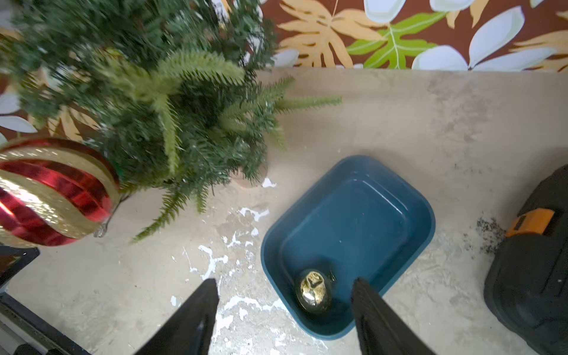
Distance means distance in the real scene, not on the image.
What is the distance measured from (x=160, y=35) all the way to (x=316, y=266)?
0.35 meters

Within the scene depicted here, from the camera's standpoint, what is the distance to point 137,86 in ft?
0.52

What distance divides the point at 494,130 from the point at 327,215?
1.123 feet

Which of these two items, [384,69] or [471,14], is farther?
[384,69]

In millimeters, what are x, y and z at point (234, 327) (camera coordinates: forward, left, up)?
(338, 83, -239)

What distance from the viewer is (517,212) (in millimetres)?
312

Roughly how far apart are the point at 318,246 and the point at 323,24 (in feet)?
1.48

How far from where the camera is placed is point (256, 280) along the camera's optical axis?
358 mm

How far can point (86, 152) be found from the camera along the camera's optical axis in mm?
149

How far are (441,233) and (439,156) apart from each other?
134 mm

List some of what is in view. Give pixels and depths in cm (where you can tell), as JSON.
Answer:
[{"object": "small gold ornament", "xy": [314, 292], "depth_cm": 28.5}, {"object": "dark blue tray", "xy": [353, 214], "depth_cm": 36.1}, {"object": "orange label", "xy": [531, 222]}]

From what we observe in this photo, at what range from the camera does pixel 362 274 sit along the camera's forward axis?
324 millimetres

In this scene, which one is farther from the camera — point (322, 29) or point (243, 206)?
point (322, 29)

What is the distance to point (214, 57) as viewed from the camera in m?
0.15

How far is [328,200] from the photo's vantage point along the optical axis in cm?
38.0

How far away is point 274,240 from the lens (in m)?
0.34

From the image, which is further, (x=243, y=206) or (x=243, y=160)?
(x=243, y=206)

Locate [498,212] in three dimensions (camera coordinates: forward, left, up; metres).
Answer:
(0.318, -0.344, -0.053)
